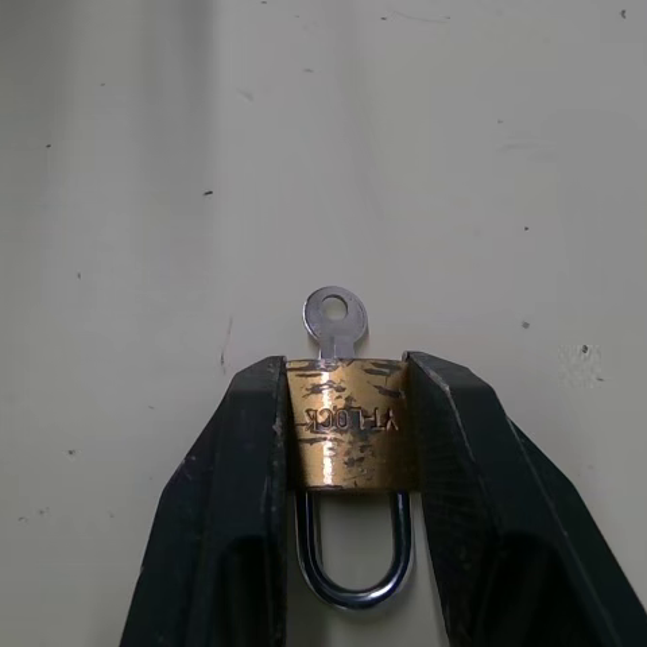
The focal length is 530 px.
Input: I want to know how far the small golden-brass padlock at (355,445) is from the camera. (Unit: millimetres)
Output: 90
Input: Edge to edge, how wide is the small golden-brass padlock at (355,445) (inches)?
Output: 0.8
